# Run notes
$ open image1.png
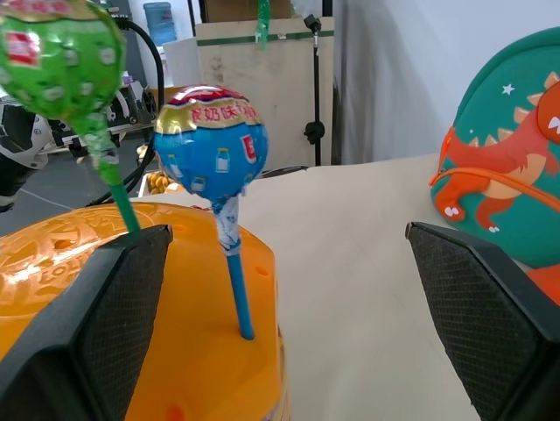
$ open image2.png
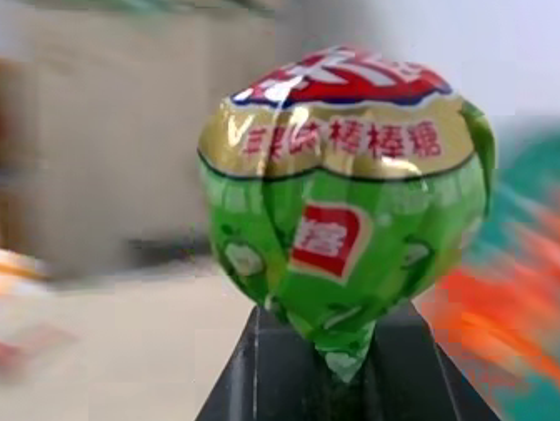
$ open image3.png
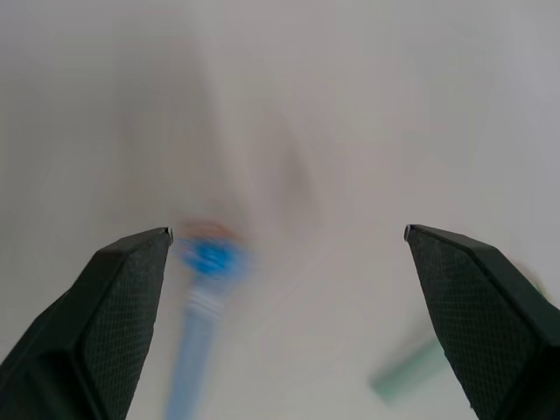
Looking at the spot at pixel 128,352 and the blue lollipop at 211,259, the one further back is the blue lollipop at 211,259.
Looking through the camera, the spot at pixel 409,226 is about 102 mm away.
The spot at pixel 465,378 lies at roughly 70 mm from the camera.
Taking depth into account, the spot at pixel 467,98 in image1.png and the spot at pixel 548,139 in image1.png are 121 mm apart.
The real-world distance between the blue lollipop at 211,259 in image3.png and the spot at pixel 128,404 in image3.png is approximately 74 mm.
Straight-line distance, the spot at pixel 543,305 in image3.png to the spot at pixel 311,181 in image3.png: 108 mm.
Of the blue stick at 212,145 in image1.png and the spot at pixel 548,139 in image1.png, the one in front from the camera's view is the blue stick at 212,145 in image1.png.
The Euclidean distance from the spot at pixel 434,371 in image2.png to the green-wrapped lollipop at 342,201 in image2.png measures 23 mm.
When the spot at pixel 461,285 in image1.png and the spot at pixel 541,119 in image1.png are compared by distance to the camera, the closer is the spot at pixel 461,285 in image1.png.
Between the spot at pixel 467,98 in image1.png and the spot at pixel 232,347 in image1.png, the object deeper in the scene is the spot at pixel 467,98 in image1.png.
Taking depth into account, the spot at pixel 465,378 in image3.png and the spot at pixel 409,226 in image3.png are 43 mm apart.
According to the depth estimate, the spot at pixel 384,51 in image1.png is 1031 mm from the camera.
